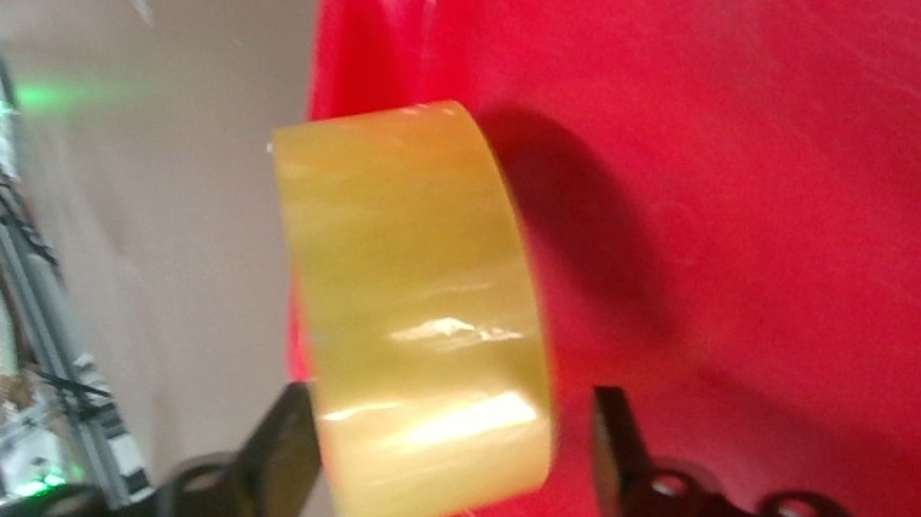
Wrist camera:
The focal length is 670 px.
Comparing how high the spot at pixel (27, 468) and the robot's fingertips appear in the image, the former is lower.
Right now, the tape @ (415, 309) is 0.047 m from the gripper tips.
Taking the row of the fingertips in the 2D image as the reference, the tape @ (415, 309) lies above it.
